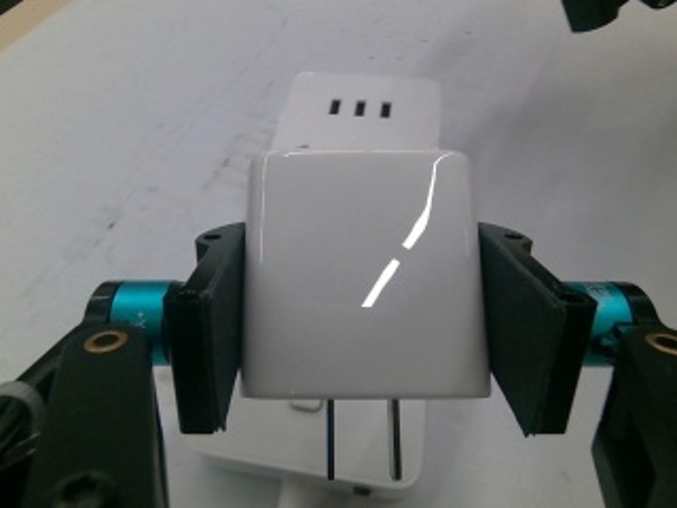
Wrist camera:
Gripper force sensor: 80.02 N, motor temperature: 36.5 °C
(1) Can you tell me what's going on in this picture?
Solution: A two-fingered black gripper with teal joints is holding a glossy white plug adapter above a white power strip or outlet on a pale, scuffed surface.
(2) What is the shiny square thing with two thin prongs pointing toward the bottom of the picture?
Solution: It looks like a white plug-in power adapter.
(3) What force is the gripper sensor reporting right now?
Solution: The gripper force sensor reads 80.02 N.
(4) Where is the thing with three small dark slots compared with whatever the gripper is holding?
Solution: It is underneath the held object, sticking out beyond its far edge.
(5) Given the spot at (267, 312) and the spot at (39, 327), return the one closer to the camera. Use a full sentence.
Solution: Of the spot at (267, 312) and the spot at (39, 327), the lower depth value goes to the spot at (267, 312).
